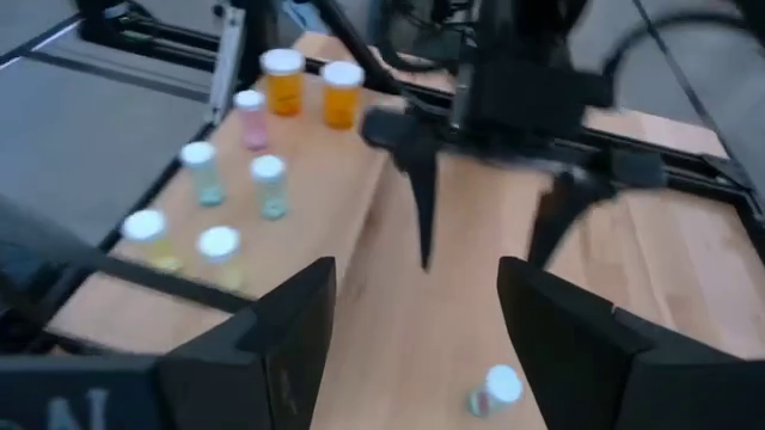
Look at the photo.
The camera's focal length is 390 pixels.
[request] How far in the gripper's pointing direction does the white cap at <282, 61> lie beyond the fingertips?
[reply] 14.6 in
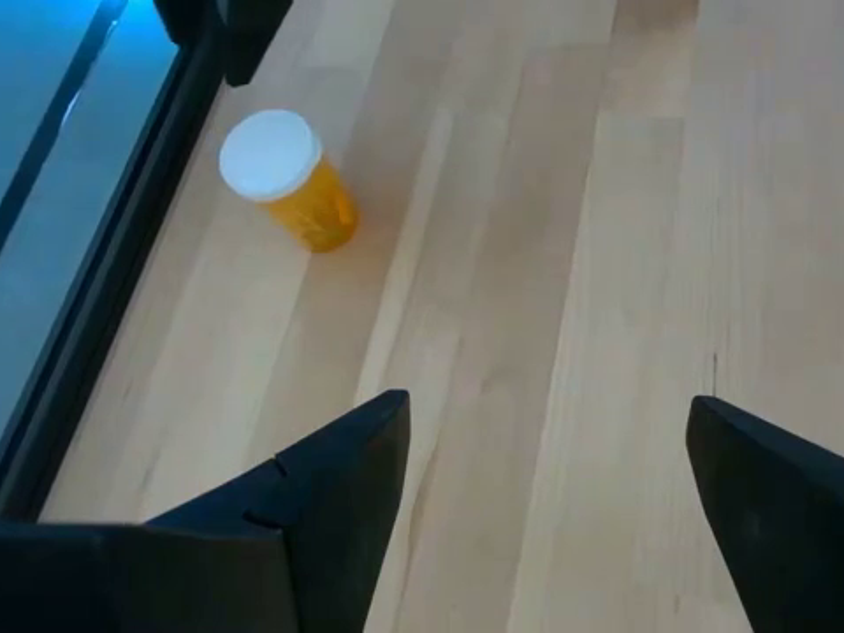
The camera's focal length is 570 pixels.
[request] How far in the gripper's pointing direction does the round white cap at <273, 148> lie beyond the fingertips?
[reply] 6.8 in
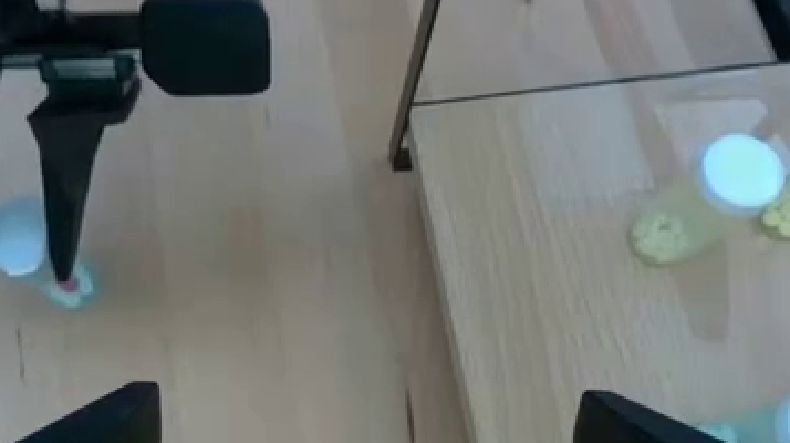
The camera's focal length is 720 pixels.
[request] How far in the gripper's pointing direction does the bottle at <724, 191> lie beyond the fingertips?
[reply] 5.1 in
